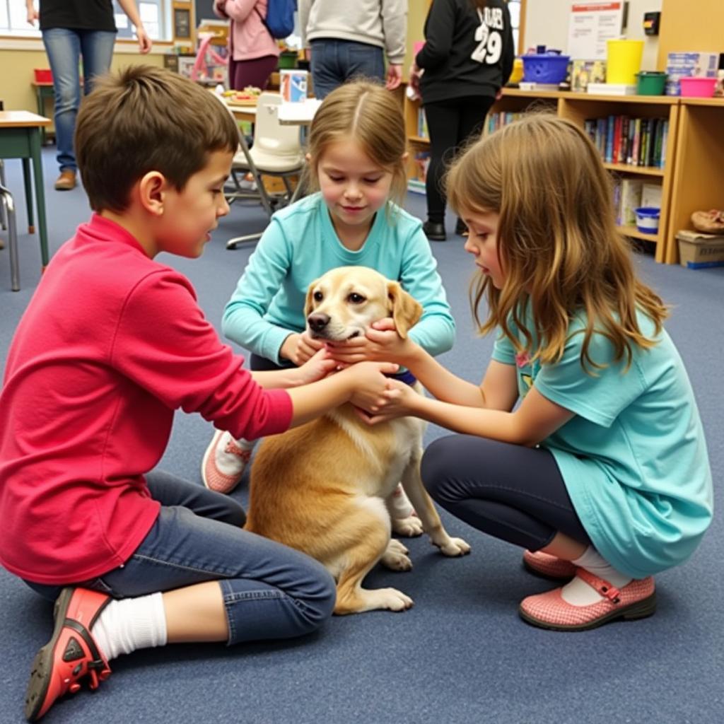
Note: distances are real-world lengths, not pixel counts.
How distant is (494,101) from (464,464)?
154 inches

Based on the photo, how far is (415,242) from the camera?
2.14m

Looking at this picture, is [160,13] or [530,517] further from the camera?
[160,13]

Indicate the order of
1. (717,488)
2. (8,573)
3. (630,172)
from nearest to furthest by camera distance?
(8,573), (717,488), (630,172)

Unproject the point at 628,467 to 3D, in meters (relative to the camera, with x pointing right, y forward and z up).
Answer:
(0.48, 1.54, -0.19)

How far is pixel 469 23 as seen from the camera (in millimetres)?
4691

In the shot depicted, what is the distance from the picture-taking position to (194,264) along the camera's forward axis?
15.0 ft

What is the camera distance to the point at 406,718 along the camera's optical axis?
4.44 ft

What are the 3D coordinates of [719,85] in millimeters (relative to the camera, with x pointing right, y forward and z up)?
(1873, 4469, 1451)

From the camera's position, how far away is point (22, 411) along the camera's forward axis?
4.50ft

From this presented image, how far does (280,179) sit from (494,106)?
168 centimetres

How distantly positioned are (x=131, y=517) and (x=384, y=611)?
53cm

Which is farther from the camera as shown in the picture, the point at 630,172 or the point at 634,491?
the point at 630,172

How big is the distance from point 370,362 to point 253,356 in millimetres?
684

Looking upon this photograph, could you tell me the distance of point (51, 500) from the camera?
1360 millimetres

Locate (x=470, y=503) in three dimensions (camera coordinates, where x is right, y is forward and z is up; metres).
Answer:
(0.21, 1.63, -0.27)

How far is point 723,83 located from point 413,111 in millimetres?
3216

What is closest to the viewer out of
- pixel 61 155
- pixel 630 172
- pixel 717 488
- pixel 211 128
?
pixel 211 128

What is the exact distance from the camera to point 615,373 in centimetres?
148

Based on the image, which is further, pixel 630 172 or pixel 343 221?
pixel 630 172

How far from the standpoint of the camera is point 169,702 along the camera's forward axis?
4.56ft

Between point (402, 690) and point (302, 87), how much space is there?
4.34 m

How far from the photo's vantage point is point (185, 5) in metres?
10.0
